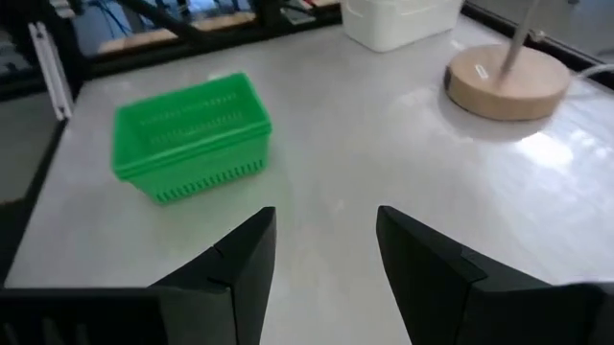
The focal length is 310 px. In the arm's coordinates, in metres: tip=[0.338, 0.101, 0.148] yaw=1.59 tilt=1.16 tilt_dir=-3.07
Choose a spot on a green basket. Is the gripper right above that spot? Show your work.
Green basket: pixel (203, 152)
Going straight down, the gripper lands: below the picture
Offset right in the picture ≈ -0.120 m
Offset up in the picture ≈ 0.158 m
Picture right, in the arm's axes = (cos(yaw), sin(yaw)) = (cos(1.59), sin(1.59)) = (-0.019, 1.000)
Picture up, in the arm's axes = (-sin(yaw), cos(yaw)) = (-1.000, -0.019)
Move = offset right · picture right + offset up · picture up = -0.120 · (-0.019, 1.000) + 0.158 · (-1.000, -0.019) = (-0.156, -0.123) m
New position = tip + move = (0.338, 0.101) + (-0.156, -0.123) = (0.182, -0.022) m
Distance to move = √((-0.156)² + (-0.123)²) = 0.199 m
Lined up (within 0.02 m)? 0.199 ≥ 0.02, so no
